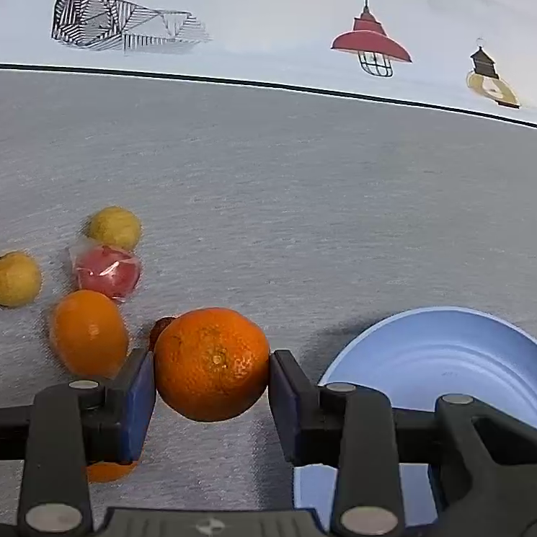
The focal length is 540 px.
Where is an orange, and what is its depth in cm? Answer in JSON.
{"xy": [212, 367], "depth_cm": 14.0}
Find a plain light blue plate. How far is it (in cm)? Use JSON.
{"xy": [424, 354], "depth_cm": 27.6}
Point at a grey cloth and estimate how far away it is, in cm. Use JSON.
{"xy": [321, 217], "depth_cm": 33.5}
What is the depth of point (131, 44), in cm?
39.6
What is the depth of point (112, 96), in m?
0.362
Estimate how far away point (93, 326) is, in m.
0.232
